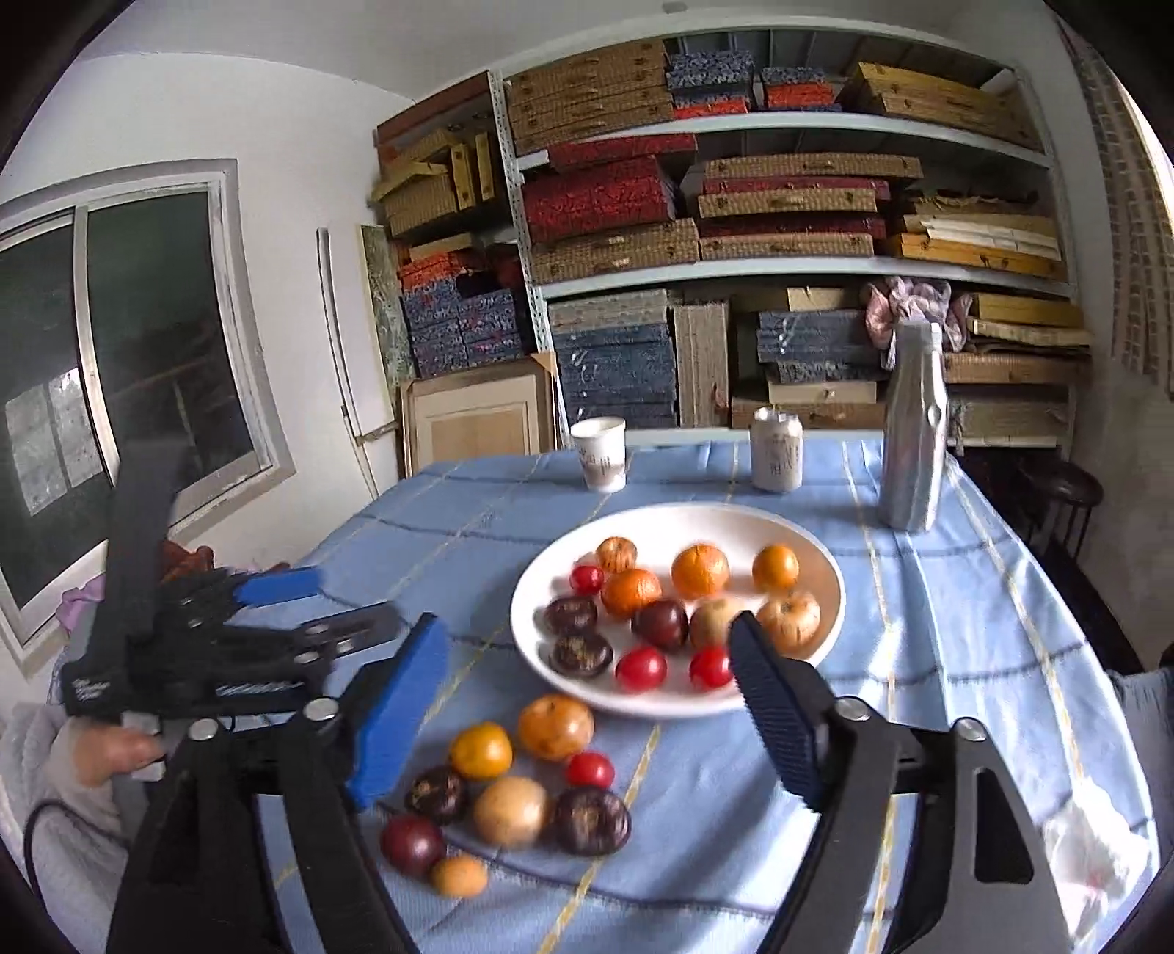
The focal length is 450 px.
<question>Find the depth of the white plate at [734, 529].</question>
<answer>41.8 cm.</answer>
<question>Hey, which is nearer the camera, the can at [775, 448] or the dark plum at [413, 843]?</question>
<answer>The dark plum.</answer>
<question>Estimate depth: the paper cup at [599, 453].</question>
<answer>57.9 cm.</answer>
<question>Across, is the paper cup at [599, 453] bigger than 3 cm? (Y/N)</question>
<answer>Y.</answer>
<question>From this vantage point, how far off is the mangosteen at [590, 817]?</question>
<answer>18.8 cm.</answer>
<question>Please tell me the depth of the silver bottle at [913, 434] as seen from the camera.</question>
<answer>35.4 cm.</answer>
